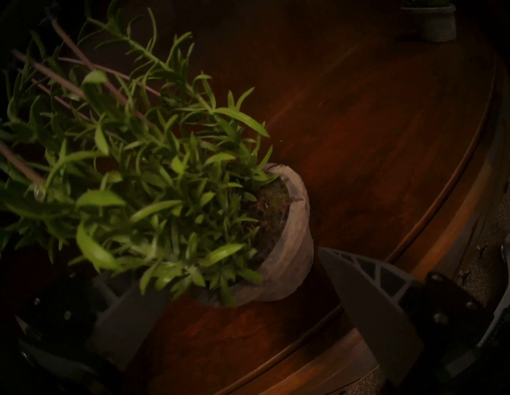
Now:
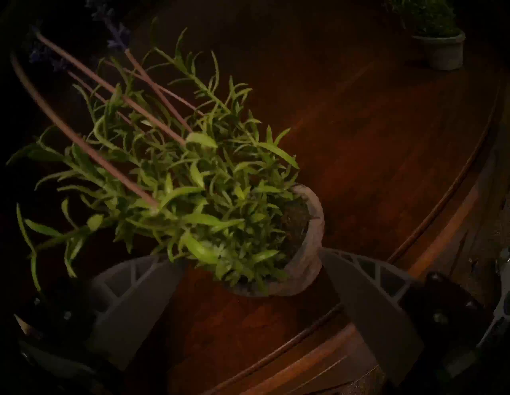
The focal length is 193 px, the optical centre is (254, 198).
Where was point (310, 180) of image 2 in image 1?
[296, 164]
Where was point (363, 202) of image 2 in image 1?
[358, 185]
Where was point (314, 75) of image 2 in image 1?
[299, 54]
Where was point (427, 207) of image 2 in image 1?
[435, 186]
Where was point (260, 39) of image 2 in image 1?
[237, 18]
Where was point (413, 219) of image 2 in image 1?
[420, 201]
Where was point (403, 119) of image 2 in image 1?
[398, 92]
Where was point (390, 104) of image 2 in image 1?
[382, 78]
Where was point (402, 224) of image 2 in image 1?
[406, 208]
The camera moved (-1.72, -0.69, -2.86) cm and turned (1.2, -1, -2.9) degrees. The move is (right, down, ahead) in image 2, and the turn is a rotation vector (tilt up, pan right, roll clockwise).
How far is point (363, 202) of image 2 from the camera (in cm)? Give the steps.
In image 1: (358, 185)
Lens distortion: small
Without the rotation = (358, 185) rotated by (-1.2, 1, 2.9) degrees = (363, 194)
Shift in y = 194 - 202 = -8 px, too small to triangulate
Depth: about 17.8 cm
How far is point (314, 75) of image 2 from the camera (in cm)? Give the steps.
In image 1: (299, 54)
Lens distortion: too large to triangulate
Depth: about 33.4 cm
